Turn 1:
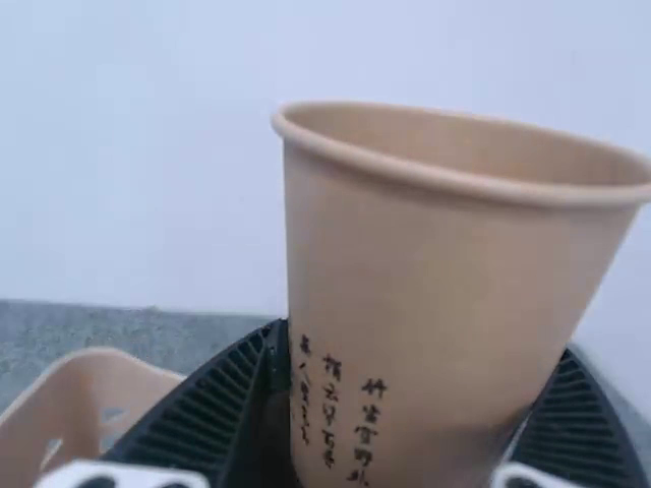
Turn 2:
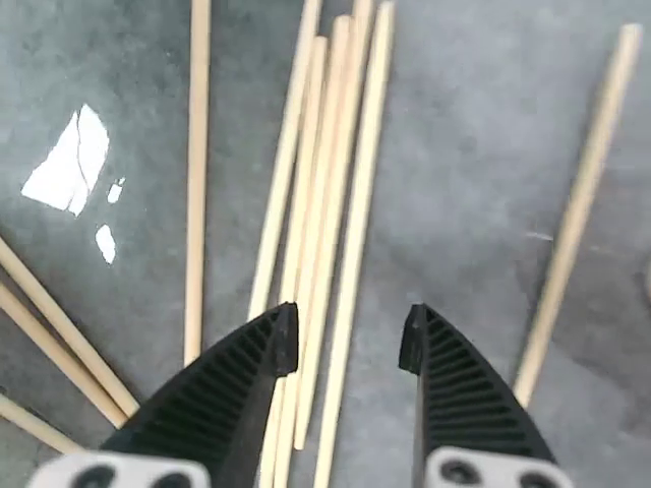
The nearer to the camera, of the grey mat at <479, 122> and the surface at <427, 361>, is the surface at <427, 361>.
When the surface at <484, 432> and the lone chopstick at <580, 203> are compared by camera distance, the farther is the lone chopstick at <580, 203>.
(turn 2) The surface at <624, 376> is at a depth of 7 inches.
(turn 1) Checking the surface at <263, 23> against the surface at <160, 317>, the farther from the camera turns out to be the surface at <160, 317>.
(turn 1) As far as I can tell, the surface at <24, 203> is 16 inches from the camera.
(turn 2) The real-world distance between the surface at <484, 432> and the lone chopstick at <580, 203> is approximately 5 inches.
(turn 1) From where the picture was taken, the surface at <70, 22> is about 14 inches away.
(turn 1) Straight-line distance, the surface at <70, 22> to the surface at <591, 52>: 18 inches.
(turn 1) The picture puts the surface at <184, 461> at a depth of 3 inches.
